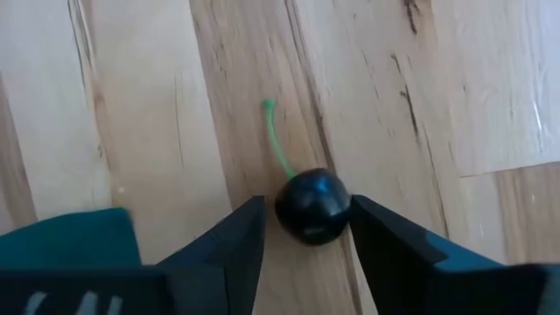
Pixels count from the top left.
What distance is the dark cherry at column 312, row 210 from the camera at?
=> The depth is 9.3 centimetres.
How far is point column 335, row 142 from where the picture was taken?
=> The camera is 10.3 centimetres from point column 335, row 142.
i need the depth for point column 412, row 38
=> About 9.7 centimetres from the camera.
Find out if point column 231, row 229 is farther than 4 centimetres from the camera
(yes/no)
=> Yes
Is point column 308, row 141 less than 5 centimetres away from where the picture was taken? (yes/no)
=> No
